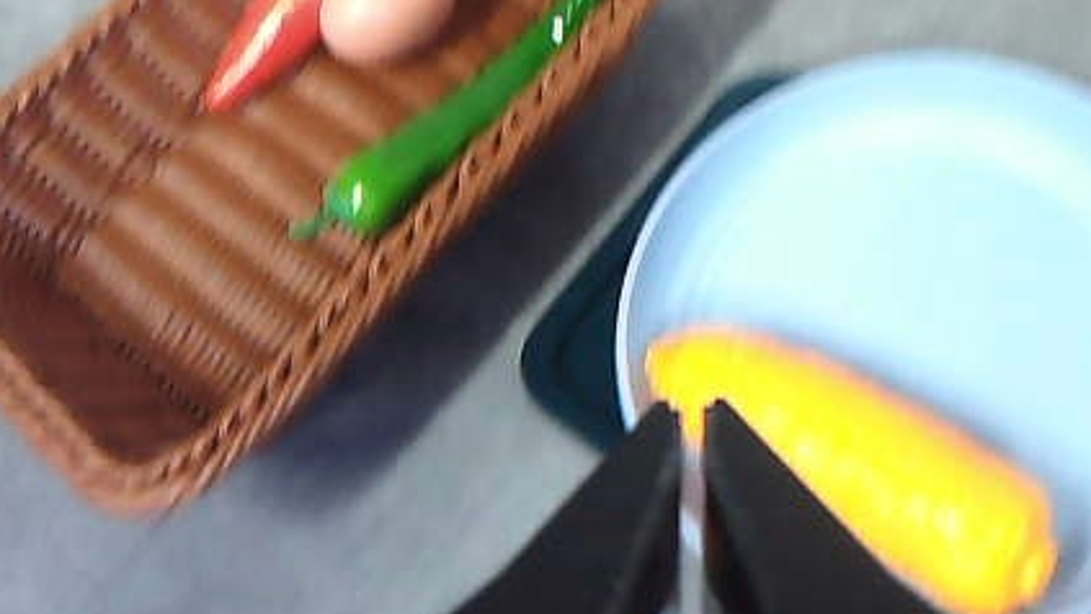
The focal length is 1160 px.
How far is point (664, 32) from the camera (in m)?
0.500
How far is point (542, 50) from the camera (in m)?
0.459
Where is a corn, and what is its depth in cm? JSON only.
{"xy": [862, 473], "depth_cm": 33.6}
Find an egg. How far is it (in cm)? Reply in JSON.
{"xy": [385, 1], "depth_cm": 47.2}
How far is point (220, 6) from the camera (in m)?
0.496
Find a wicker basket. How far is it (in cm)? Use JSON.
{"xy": [86, 313], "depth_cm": 45.9}
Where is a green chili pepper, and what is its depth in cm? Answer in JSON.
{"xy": [473, 109], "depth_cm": 44.4}
